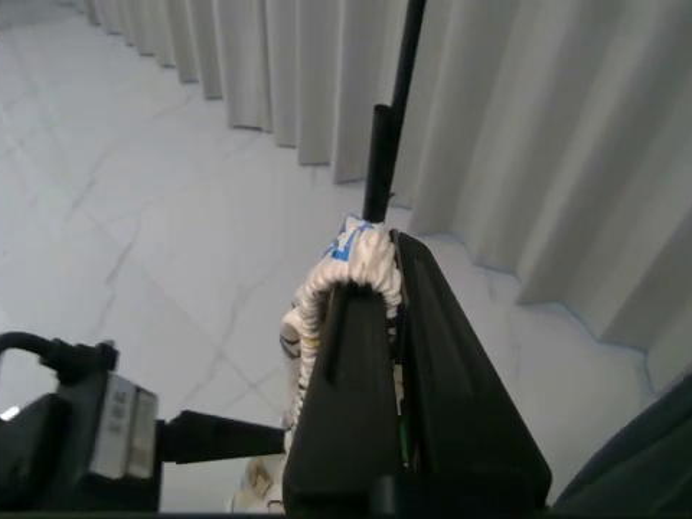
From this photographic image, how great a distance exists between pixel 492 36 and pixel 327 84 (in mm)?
619

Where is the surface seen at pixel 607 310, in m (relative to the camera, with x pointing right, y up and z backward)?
(0.708, -0.138, -1.248)

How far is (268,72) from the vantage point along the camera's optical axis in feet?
5.690

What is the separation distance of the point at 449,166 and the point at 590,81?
1.480ft

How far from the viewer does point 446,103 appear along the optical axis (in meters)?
1.243

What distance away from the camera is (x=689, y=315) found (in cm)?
111.4

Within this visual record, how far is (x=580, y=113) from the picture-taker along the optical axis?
1.060m

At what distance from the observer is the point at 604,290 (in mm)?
1244

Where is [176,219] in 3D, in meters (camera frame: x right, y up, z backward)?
(-0.558, 0.131, -1.531)

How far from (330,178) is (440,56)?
665 millimetres

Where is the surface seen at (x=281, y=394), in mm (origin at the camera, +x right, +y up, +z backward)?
(-155, -327, -1129)

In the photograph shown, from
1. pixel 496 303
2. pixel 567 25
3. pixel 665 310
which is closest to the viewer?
pixel 567 25

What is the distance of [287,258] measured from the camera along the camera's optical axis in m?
1.453

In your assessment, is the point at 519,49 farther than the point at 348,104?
No

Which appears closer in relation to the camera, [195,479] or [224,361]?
[195,479]

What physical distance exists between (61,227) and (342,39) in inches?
41.35

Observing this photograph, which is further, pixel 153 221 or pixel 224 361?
pixel 153 221

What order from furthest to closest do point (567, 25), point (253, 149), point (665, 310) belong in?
point (253, 149) > point (665, 310) > point (567, 25)

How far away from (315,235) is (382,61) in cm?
57.5

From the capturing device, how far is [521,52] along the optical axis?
1088 millimetres

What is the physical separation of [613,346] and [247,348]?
39.84 inches

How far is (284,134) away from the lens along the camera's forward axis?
1.839m

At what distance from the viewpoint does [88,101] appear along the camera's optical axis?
1.998m
